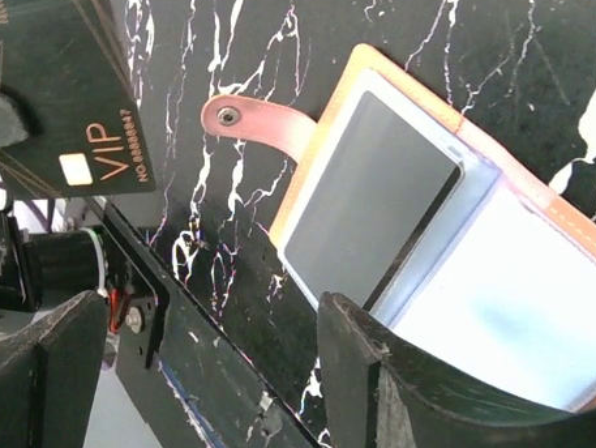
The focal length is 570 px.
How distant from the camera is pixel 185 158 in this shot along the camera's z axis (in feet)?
1.144

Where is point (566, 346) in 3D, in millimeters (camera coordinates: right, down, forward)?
(78, 36, 173)

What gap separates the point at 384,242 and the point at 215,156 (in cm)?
14.1

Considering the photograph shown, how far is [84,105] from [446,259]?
0.422 feet

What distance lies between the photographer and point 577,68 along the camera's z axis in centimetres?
17.4

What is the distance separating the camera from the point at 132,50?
0.400 metres

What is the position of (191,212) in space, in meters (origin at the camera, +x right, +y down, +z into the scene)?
(-0.067, -0.007, 0.348)

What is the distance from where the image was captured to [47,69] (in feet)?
0.517

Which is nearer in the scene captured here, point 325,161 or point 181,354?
point 325,161

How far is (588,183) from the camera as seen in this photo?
0.569 feet

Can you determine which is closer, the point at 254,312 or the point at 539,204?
the point at 539,204

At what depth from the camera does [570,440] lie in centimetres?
4.5

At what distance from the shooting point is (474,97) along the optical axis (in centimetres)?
19.9

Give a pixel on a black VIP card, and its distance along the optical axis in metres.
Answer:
(35, 42), 0.153 metres

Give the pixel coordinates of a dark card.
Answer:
(368,199)

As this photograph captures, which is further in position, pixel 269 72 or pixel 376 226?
pixel 269 72

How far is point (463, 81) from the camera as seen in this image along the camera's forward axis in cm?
20.2

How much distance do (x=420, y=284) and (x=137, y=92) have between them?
27.2 cm

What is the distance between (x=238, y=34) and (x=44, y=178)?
158 mm
